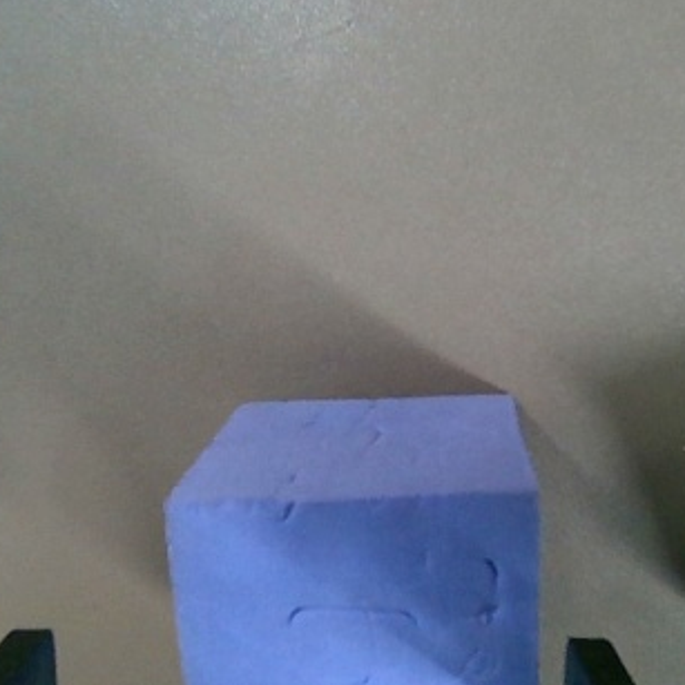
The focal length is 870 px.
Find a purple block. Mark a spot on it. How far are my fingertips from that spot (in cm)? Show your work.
Where the fingertips would meet: at (311, 680), depth ≈ 16.4 cm
Purple block: at (362, 601), depth ≈ 14.3 cm
Forward = object depth - fingertip depth = 14.3 - 16.4 = -2.1 cm
Right of the fingertips ≈ 1.0 cm
Down from the fingertips ≈ -2.1 cm
Distance = √(forward² + right² + down²) = √((-2.1)² + 1.0² + (-2.1)²) = 3.1 cm
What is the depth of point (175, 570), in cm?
14.4
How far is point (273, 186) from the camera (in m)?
0.188
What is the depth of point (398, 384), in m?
0.195
